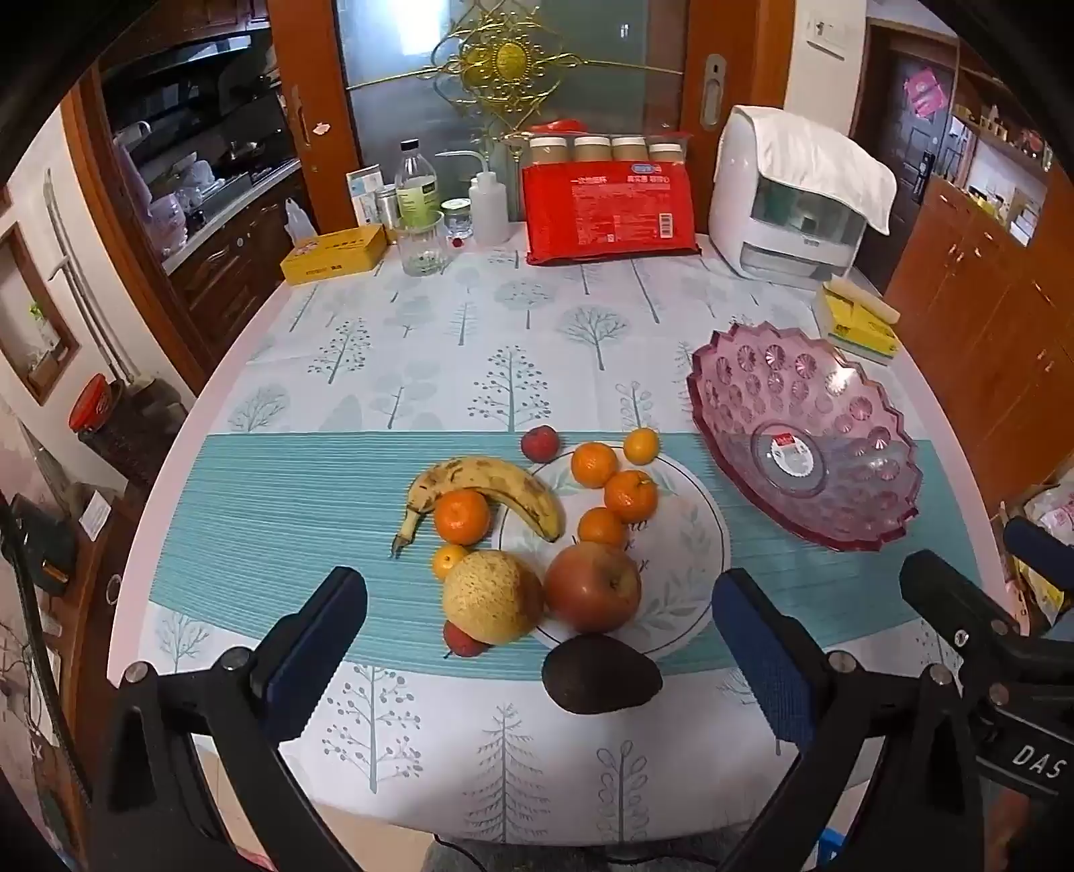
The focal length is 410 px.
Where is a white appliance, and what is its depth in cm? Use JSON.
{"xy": [793, 200], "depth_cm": 44.6}
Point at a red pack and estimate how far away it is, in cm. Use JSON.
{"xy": [607, 204], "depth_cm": 52.2}
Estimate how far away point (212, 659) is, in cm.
26.1
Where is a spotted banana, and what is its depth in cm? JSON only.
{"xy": [493, 485], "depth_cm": 33.9}
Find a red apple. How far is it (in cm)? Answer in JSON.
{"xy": [591, 587], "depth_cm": 25.6}
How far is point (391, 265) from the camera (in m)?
0.616
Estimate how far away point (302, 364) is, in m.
0.478
